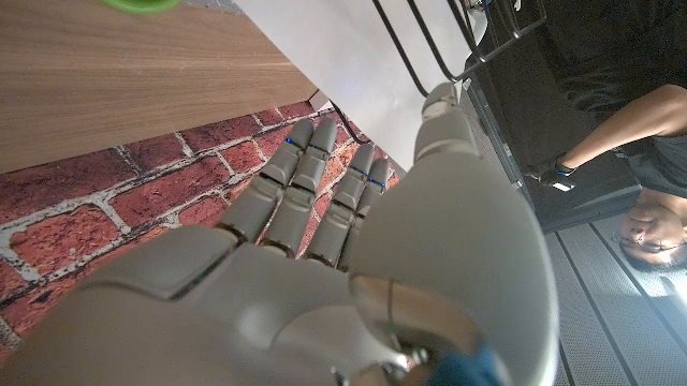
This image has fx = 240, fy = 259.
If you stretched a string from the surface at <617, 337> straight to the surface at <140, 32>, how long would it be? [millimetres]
1847mm

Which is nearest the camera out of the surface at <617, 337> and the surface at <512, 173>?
the surface at <617, 337>

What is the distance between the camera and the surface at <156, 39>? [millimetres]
252mm

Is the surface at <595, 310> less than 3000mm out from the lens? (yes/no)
yes

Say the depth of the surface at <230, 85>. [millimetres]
417mm

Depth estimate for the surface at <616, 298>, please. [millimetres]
1233mm

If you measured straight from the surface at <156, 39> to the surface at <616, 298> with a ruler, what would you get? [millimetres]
1963mm

